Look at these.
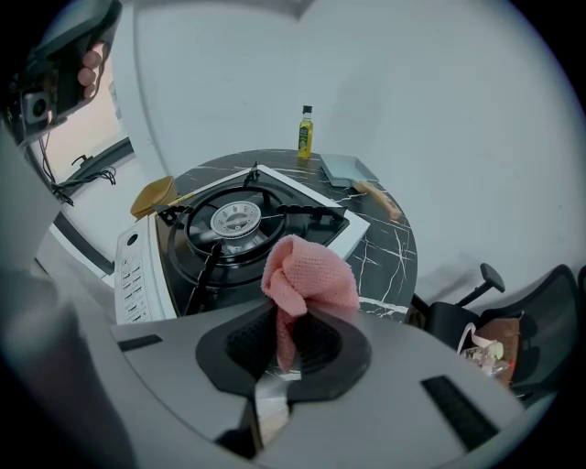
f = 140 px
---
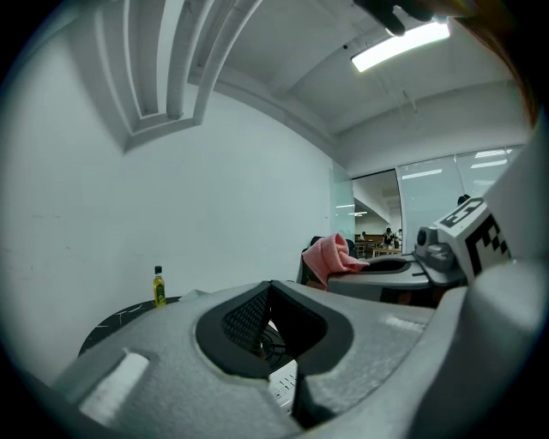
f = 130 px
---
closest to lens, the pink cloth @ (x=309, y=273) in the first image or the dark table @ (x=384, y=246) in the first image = the pink cloth
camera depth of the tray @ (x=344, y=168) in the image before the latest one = 49 centimeters
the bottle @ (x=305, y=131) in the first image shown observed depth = 47 centimeters
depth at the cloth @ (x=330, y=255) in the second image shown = 13 centimeters
